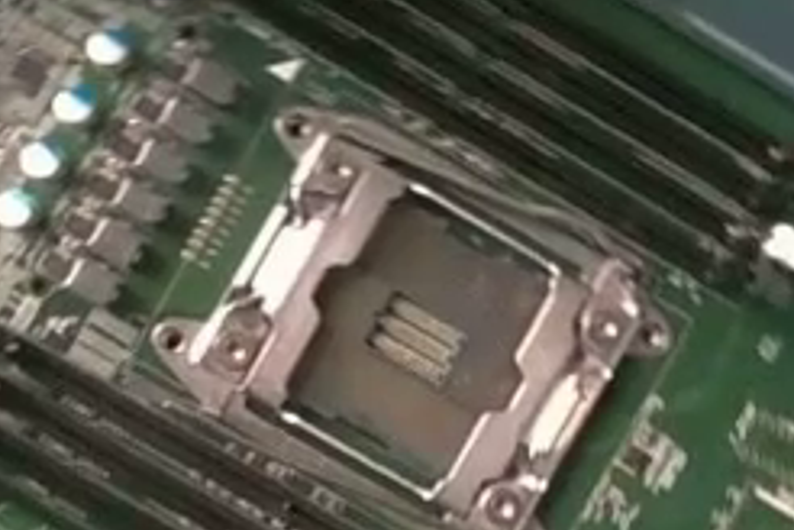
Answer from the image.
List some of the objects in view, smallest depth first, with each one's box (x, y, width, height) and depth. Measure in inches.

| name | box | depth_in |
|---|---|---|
| cylindrical capacitor | [48, 81, 52, 45] | 11.1 |
| cylindrical capacitor | [84, 26, 52, 45] | 11.1 |
| cylindrical capacitor | [16, 139, 52, 42] | 11.1 |

